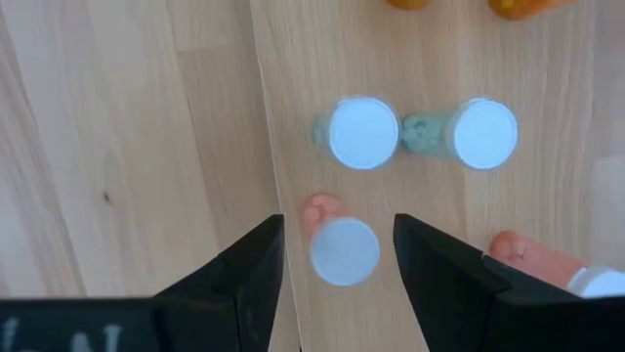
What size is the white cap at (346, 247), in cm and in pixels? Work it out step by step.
True size ~ 2.5 cm
Opposite edges: (326, 279), (363, 223)
Apparent size = sqrt((363 - 326)**2 + (279 - 223)**2) = 67 px
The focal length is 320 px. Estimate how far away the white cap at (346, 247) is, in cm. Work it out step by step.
Depth = focal length * true size / apparent size = 320 * 2.5 / 67 = 11.9 cm
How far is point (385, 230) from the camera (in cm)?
18.5
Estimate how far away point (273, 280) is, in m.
0.081
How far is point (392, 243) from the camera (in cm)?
18.7
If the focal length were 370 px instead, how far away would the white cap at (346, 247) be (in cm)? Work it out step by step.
Depth = focal length * true size / apparent size = 370 * 2.5 / 67 = 13.8 cm
